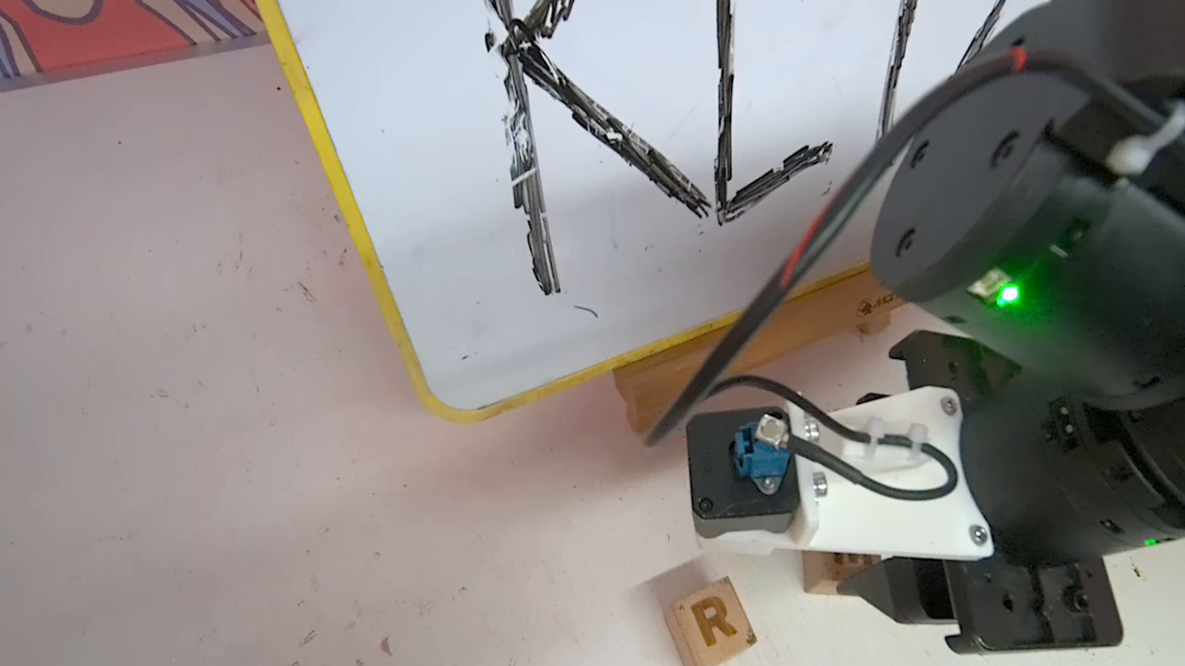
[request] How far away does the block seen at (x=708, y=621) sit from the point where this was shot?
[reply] Around 29.0 cm.
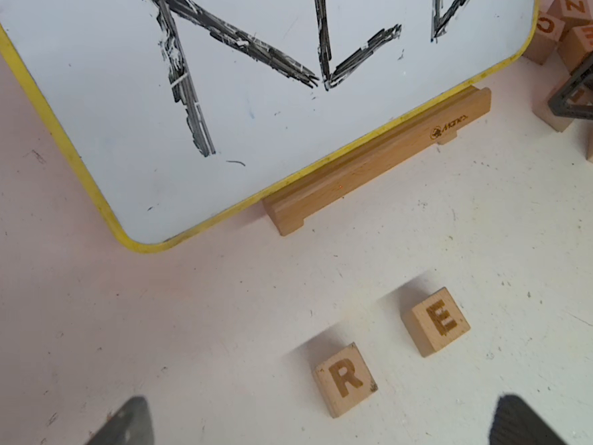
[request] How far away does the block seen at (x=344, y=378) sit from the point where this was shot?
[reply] Around 28.0 cm.
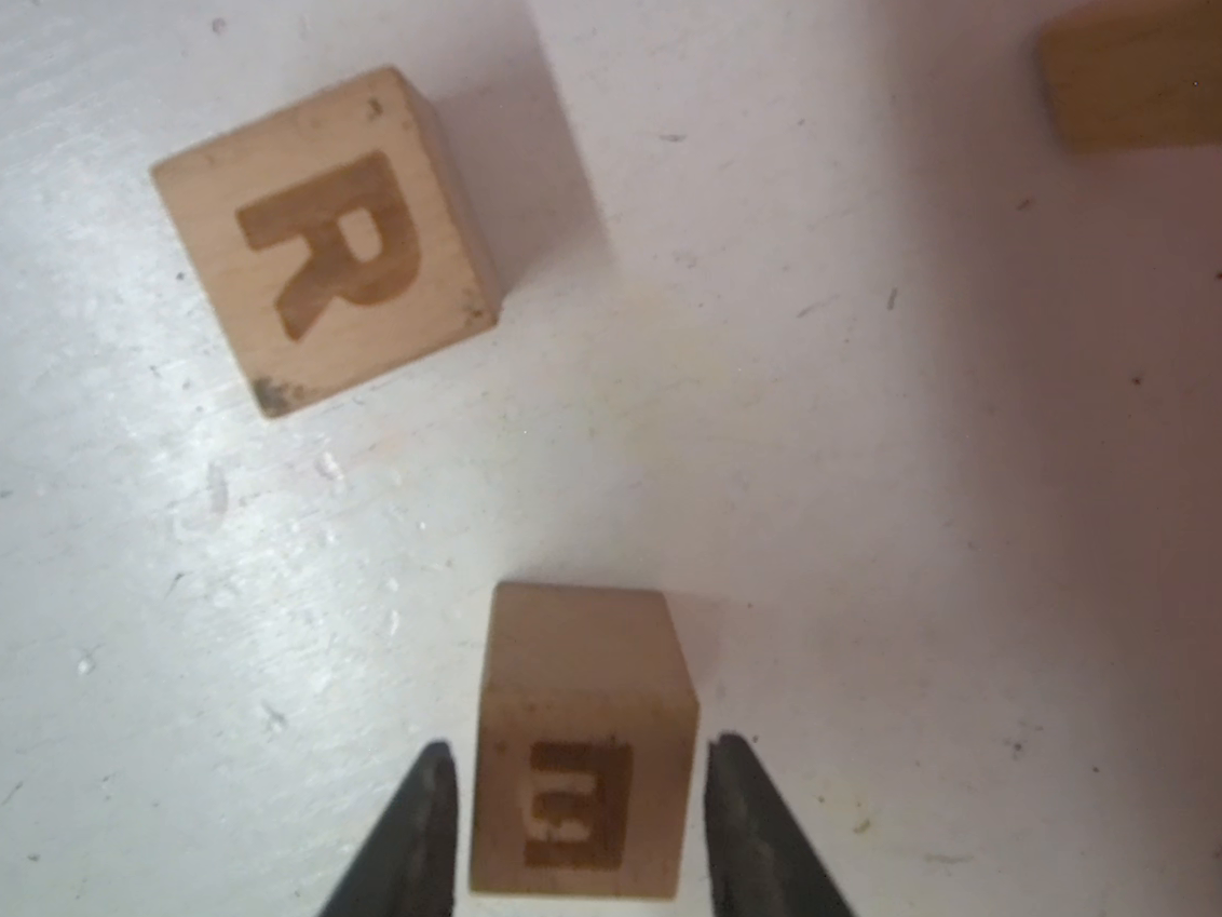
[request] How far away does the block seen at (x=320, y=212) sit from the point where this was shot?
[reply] Around 8.1 cm.
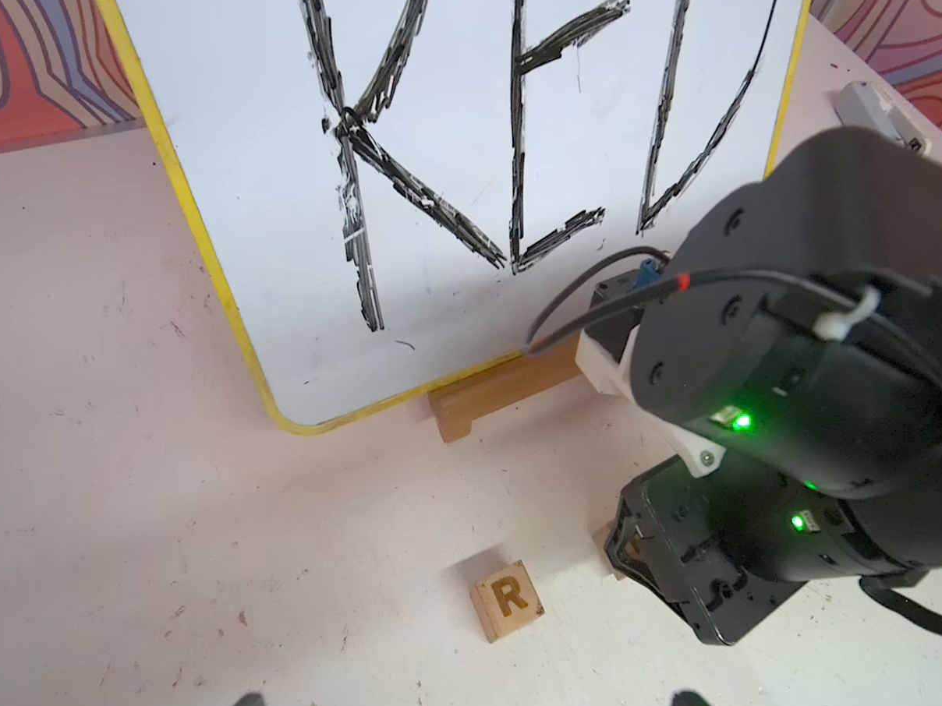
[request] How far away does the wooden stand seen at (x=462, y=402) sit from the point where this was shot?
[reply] Around 32.1 cm.
